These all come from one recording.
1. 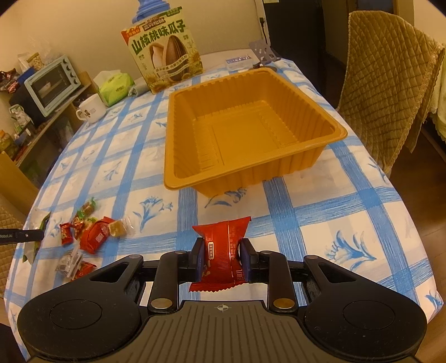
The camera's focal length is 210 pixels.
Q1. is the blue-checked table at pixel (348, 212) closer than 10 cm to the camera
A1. No.

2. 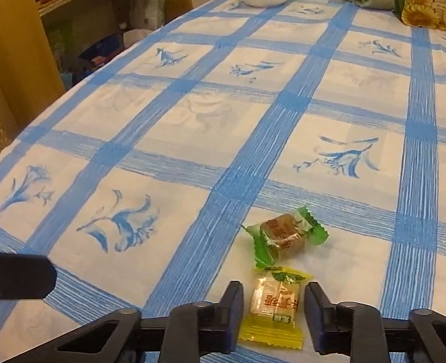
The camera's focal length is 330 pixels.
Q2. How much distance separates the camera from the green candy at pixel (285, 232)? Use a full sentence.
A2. From the viewpoint of this photo, the green candy at pixel (285, 232) is 18.1 cm away.

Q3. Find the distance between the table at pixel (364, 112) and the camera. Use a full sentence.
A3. The range from the camera to the table at pixel (364, 112) is 27.4 cm.

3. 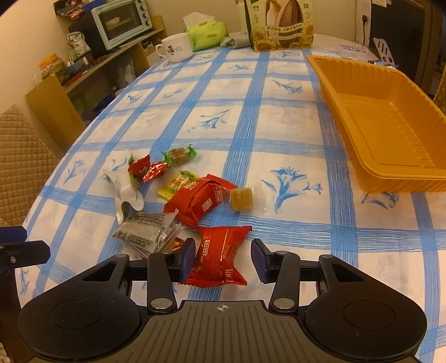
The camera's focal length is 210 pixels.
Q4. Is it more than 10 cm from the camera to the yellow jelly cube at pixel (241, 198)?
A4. Yes.

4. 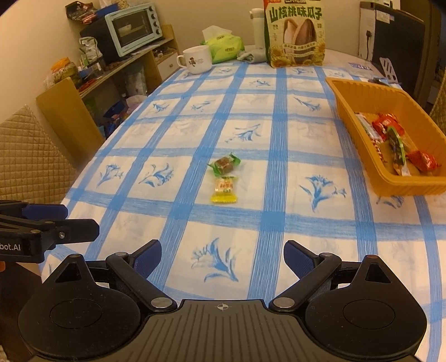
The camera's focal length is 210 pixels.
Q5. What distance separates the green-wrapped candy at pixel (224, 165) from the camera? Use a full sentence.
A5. The green-wrapped candy at pixel (224, 165) has a depth from the camera of 29.4 cm.

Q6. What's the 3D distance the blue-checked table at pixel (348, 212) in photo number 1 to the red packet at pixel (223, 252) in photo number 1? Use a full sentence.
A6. The straight-line distance between the blue-checked table at pixel (348, 212) in photo number 1 and the red packet at pixel (223, 252) in photo number 1 is 17.6 cm.

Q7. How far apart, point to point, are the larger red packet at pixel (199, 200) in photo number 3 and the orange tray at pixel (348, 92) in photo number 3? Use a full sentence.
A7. A straight line from the larger red packet at pixel (199, 200) in photo number 3 to the orange tray at pixel (348, 92) in photo number 3 would be 33.5 cm long.

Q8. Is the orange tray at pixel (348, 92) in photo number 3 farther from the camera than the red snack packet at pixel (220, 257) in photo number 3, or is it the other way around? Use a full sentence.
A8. Given the orange tray at pixel (348, 92) in photo number 3 and the red snack packet at pixel (220, 257) in photo number 3, the farther one from the lens is the orange tray.

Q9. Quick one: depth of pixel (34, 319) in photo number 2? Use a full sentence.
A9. The range from the camera to pixel (34, 319) in photo number 2 is 17.7 cm.

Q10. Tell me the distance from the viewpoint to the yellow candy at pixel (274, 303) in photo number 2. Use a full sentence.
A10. The depth of the yellow candy at pixel (274, 303) in photo number 2 is 15.6 cm.

